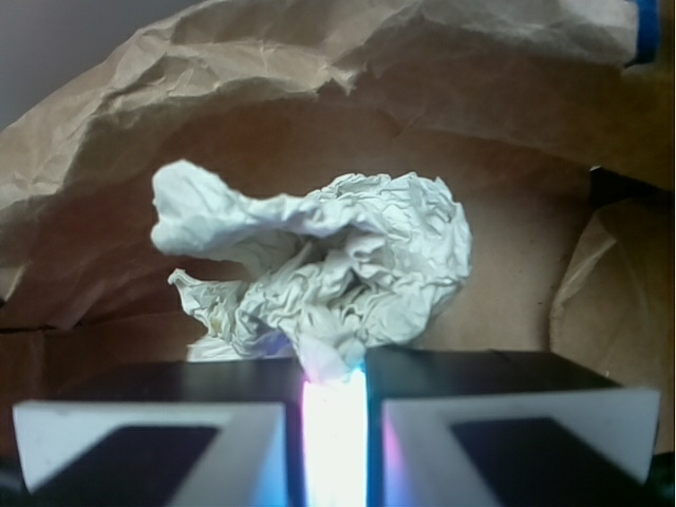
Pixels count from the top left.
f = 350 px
<question>Which one's further back, the spot at pixel (452,330) or the spot at pixel (254,50)?
A. the spot at pixel (452,330)
B. the spot at pixel (254,50)</question>
<answer>A. the spot at pixel (452,330)</answer>
<question>Between the spot at pixel (585,213) and the spot at pixel (496,44), which is further from where the shot was taken?
A. the spot at pixel (496,44)
B. the spot at pixel (585,213)</question>
<answer>B. the spot at pixel (585,213)</answer>
<question>I want to know how far the spot at pixel (651,208) is from the camera.
A. 12 cm
B. 6 cm
C. 27 cm
D. 3 cm</question>
<answer>A. 12 cm</answer>
<question>The spot at pixel (584,127) or the spot at pixel (361,162): which one is farther away from the camera?
A. the spot at pixel (361,162)
B. the spot at pixel (584,127)</question>
<answer>A. the spot at pixel (361,162)</answer>
